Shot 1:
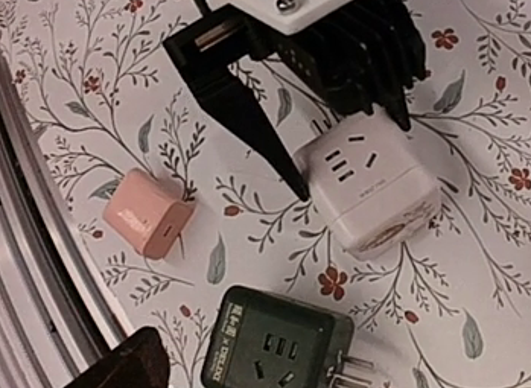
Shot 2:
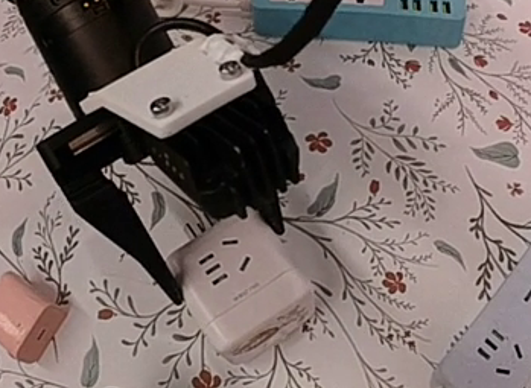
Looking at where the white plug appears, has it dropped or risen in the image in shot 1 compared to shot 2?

risen

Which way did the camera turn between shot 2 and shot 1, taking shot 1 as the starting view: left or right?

right

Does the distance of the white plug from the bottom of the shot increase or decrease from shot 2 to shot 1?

increase

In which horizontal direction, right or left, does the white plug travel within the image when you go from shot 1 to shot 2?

left

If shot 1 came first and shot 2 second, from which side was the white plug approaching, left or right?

right

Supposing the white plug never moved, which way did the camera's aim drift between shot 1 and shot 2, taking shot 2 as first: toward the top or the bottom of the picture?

the bottom

